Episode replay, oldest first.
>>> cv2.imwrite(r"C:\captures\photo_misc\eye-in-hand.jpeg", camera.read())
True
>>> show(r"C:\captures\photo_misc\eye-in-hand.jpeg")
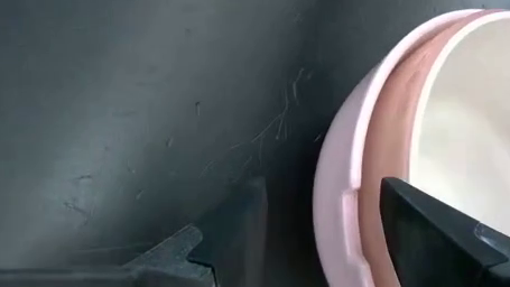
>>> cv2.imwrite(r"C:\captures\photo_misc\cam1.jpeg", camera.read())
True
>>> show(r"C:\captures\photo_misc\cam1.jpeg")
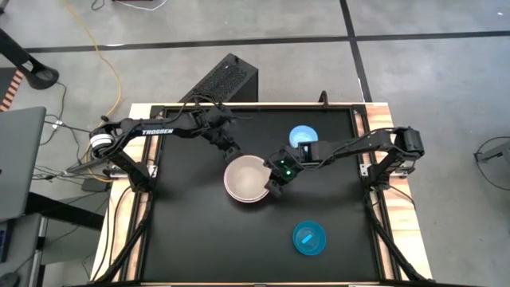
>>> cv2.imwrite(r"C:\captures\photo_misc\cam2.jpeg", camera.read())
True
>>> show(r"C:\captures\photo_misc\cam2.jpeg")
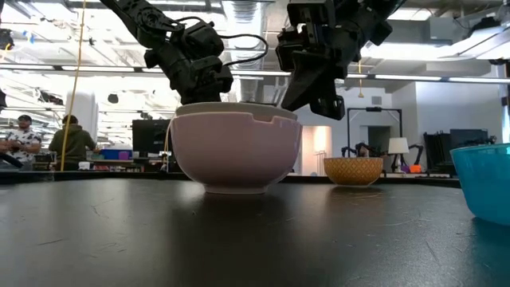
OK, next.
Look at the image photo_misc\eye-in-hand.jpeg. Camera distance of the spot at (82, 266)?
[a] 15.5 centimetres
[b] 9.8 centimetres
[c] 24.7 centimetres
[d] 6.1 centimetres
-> a
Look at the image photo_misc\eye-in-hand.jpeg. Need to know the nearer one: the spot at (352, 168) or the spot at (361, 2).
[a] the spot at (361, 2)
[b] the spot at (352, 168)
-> b
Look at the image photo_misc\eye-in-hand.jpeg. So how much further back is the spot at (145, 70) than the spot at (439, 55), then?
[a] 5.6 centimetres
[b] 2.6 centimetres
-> a
